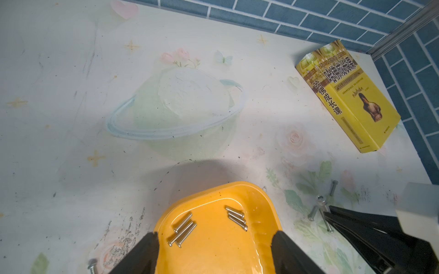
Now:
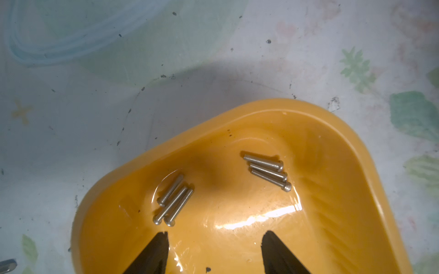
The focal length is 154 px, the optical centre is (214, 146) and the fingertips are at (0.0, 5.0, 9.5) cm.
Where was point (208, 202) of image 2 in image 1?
[203, 233]
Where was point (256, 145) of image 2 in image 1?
[232, 203]
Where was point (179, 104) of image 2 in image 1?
[196, 174]
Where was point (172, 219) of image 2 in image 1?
[181, 242]
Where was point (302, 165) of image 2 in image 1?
[252, 216]
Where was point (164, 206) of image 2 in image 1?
[177, 233]
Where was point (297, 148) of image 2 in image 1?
[250, 207]
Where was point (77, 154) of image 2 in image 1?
[124, 191]
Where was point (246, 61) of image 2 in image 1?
[229, 162]
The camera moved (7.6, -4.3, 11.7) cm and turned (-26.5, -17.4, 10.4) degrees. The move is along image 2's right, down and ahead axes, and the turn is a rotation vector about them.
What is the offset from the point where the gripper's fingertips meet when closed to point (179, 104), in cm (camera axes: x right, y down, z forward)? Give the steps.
Match in image 1: (196, 174)
Lens distortion: small
Without the rotation = (196, 174) rotated by (26.5, 17.4, -10.4) degrees = (243, 99)
Parallax in x = 243 − 179 = 64 px
Pixels from centre = 243 − 214 = 29 px
Depth = (focal length × move right − pixels from centre × move ahead) ÷ parallax = (154 × 7.6 − 29 × 11.7) ÷ 64 = (1170.4 − 339.3) ÷ 64 = 831.1 ÷ 64 = 13.0 cm
Right of the camera ≈ -2.9 cm
Down from the camera ≈ -3.3 cm
From the fingertips = (right, down, depth) − fingertips = (-2.9, -3.3, 13.0) − (0.0, 5.0, 9.5) = (-2.9, -8.3, 3.5) cm
Between the fingers? no
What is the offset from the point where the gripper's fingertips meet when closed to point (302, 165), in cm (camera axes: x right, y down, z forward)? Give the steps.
Match in image 1: (252, 216)
Lens distortion: small, but non-square pixels can throw off triangulation
Depth ≈ 12.7 cm
Right of the camera = (x − centre x) × depth ÷ focal length = (302 − 214) × 12.7 ÷ 154 = 7.3 cm
Down from the camera = (y − centre y) × depth ÷ focal length = (165 − 146) × 12.7 ÷ 154 = 1.6 cm
From the fingertips = (right, down, depth) − fingertips = (7.3, 1.6, 12.7) − (0.0, 5.0, 9.5) = (7.3, -3.4, 3.2) cm
Between the fingers? no
